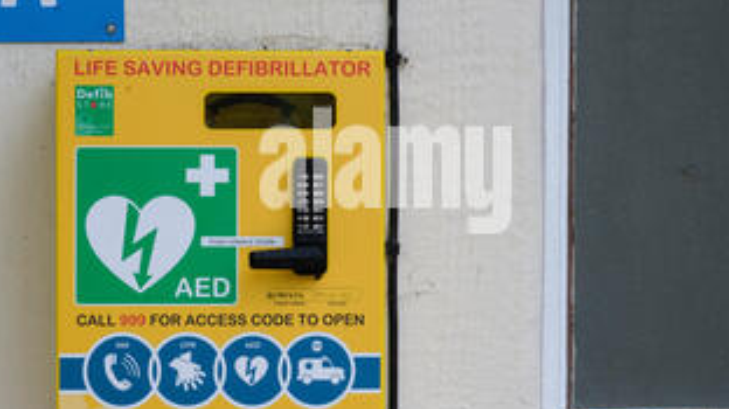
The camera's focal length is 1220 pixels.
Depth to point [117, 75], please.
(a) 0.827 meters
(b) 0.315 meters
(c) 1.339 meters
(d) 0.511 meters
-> c
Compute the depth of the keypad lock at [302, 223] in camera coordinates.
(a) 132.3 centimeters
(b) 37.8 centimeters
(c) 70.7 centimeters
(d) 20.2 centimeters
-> a
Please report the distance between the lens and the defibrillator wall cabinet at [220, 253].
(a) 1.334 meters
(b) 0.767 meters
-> a
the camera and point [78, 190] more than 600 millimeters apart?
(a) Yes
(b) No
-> a
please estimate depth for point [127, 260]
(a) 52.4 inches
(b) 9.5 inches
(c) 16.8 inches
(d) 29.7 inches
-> a
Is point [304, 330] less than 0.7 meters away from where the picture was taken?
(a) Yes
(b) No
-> b
